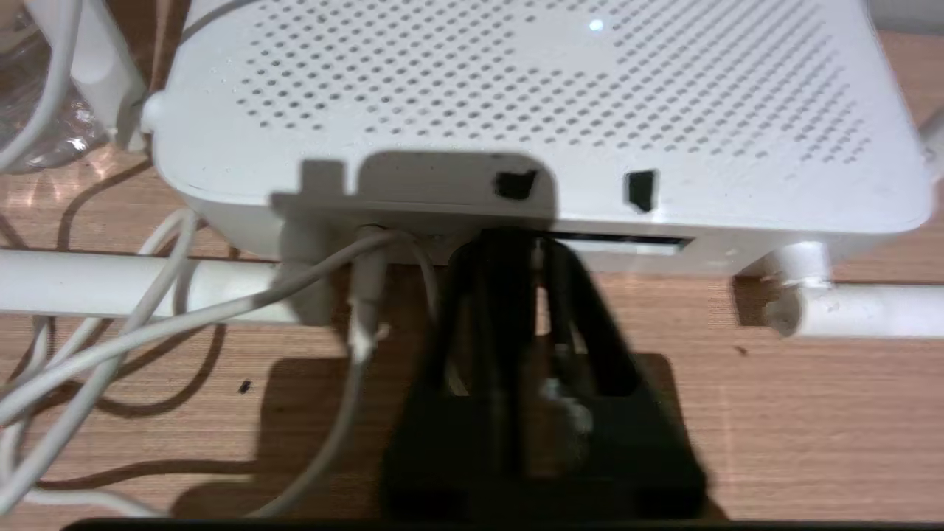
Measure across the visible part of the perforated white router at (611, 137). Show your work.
Real size ≈ 19.5 cm
Endpoints: (153, 137), (917, 137)
Size in the image = 917 - 153 = 764 px
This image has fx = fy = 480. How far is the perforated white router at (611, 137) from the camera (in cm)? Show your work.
Distance = focal length × real size / size in the image = 480 × 19.5 / 764 = 12.3 cm
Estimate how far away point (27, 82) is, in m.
0.137
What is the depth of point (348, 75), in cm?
11.9
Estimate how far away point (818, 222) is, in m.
0.115
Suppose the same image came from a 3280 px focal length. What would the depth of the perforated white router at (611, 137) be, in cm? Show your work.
Distance = focal length × real size / size in the image = 3280 × 19.5 / 764 = 83.7 cm
